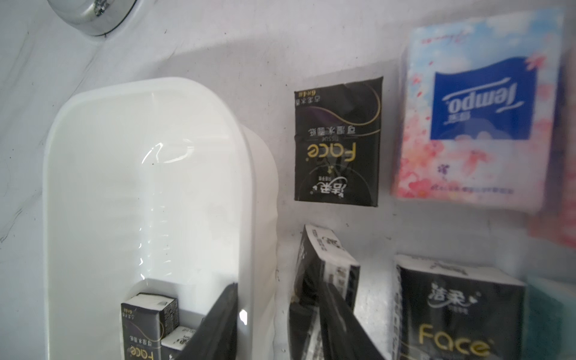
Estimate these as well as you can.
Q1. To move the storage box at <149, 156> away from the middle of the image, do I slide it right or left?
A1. Left.

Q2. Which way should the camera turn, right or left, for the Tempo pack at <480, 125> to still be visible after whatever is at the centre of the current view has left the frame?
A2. Right.

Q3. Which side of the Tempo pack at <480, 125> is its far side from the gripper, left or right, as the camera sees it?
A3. Right.

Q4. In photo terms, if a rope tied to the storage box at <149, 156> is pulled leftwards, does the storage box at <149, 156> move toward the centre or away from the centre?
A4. Away from the centre.

